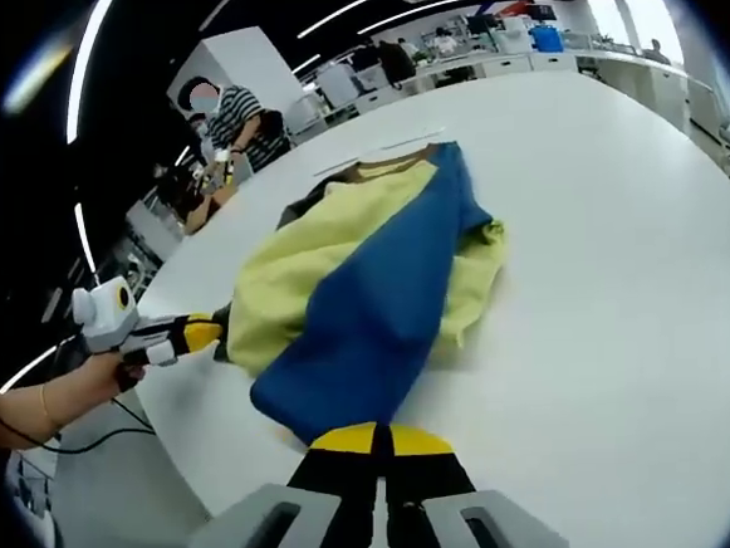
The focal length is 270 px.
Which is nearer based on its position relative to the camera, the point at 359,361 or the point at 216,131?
the point at 359,361

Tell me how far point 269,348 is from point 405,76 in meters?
2.371

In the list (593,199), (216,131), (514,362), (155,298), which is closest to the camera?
(514,362)

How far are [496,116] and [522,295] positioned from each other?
0.381 metres

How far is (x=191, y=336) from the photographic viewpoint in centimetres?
23.6

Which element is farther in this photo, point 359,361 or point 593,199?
point 593,199

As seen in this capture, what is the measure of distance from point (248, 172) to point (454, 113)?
4.420ft

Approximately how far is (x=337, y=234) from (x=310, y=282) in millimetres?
58

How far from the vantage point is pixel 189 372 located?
274mm

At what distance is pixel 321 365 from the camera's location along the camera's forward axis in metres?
0.133

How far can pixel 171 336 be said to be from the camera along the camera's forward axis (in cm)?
22.7

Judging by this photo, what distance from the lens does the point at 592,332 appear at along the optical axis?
0.099 meters

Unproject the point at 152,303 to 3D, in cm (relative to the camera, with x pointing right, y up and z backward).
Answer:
(-79.5, -8.6, -75.7)

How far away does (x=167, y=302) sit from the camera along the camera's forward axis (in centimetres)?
59.5

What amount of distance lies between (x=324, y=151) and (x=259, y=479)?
0.767 meters

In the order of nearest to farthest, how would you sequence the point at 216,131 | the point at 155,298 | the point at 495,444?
the point at 495,444, the point at 155,298, the point at 216,131

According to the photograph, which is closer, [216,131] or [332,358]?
[332,358]

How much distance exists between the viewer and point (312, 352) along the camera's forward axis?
0.459ft

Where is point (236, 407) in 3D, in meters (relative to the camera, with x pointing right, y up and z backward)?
(-0.112, -0.112, -0.188)

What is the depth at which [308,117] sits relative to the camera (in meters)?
2.256

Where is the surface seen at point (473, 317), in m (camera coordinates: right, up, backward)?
(0.060, -0.023, -0.138)

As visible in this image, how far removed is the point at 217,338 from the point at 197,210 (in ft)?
4.146

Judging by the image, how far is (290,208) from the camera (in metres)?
0.341
